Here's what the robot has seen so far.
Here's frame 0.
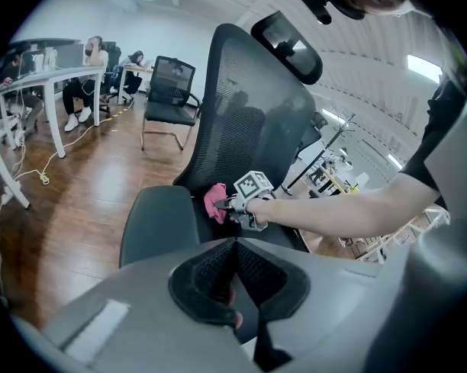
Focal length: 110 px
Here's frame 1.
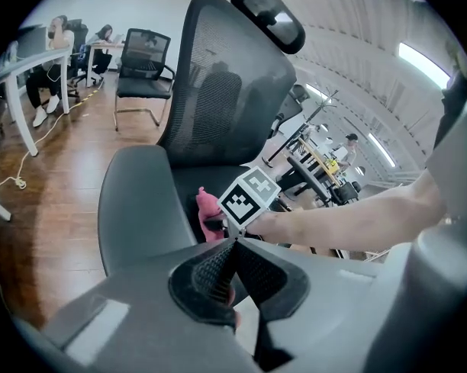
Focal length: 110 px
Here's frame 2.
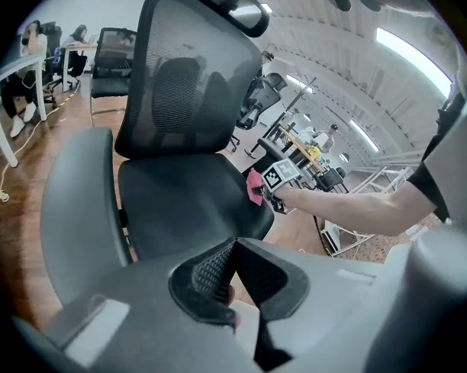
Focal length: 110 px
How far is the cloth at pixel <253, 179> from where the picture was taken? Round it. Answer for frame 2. 47 centimetres
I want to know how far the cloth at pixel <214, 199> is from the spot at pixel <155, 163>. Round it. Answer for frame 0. 95 centimetres
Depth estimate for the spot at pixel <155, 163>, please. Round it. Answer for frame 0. 98 centimetres
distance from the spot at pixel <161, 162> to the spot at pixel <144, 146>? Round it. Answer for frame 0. 33 centimetres
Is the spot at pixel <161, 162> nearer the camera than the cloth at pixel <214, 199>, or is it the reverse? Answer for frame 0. the cloth at pixel <214, 199>
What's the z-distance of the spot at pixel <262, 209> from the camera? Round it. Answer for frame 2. 46 centimetres
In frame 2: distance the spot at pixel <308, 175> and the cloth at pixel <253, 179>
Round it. 351 centimetres
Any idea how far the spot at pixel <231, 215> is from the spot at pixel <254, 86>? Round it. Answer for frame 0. 40 centimetres
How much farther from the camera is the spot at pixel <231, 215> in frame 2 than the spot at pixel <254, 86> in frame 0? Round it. 12 centimetres
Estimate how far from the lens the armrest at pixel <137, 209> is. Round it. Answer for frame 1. 8 centimetres
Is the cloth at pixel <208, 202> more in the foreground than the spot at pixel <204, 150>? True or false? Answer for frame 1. true
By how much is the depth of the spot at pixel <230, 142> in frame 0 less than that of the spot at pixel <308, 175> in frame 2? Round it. 286 centimetres
